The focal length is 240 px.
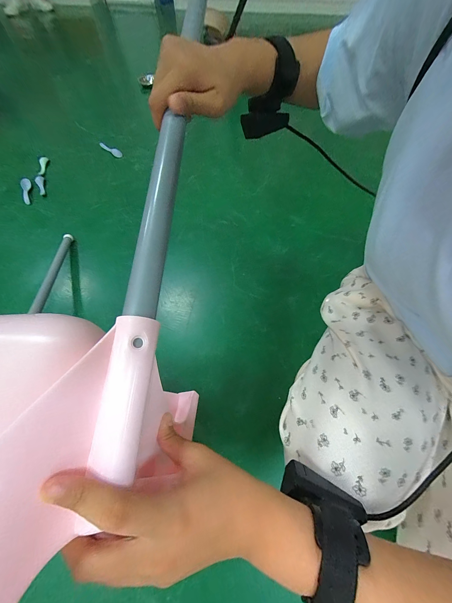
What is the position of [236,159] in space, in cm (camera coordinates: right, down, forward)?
(4.8, -64.7, 107.3)

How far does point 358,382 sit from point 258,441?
35.2 cm

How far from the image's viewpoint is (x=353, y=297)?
0.403 m

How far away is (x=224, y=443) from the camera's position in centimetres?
53.9

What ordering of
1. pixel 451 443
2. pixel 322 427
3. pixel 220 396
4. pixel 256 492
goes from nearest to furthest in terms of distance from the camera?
pixel 256 492 → pixel 322 427 → pixel 451 443 → pixel 220 396

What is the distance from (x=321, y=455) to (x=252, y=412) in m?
0.346

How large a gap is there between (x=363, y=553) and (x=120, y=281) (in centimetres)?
80.3

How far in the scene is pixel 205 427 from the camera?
1.815 feet

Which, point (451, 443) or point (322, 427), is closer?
point (322, 427)

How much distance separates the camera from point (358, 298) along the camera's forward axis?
1.300 ft

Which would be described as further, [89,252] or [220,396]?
[89,252]

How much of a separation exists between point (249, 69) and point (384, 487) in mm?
464

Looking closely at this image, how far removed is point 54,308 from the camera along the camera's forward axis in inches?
27.33

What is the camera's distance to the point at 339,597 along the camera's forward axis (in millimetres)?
150

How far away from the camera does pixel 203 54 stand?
0.217m

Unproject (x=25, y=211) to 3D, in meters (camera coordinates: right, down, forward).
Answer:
(-0.827, -0.371, 0.974)

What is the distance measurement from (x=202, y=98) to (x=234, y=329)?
0.535m

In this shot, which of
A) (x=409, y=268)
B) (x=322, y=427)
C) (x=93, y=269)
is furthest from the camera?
(x=93, y=269)

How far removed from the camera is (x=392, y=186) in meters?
0.223

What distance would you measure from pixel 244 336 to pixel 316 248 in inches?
17.17

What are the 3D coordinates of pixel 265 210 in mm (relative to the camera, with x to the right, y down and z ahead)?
(159, -372, 958)

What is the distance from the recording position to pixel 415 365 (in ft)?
1.008

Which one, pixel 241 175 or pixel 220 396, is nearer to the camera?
pixel 220 396
